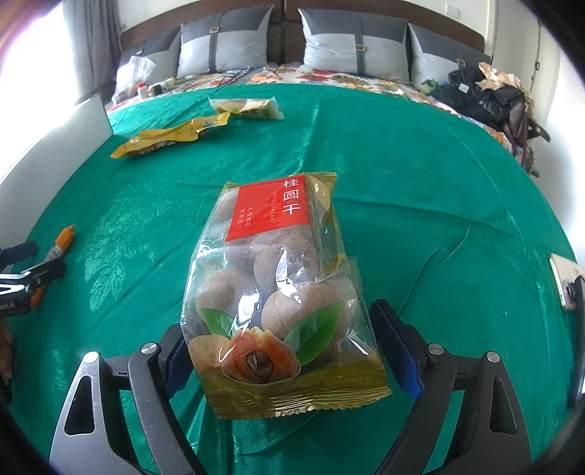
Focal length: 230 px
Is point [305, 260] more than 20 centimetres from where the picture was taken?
No.
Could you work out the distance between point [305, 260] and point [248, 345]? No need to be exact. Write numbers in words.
Three centimetres.
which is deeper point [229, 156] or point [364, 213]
Point [229, 156].
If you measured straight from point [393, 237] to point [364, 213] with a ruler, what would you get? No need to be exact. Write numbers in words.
Three centimetres.
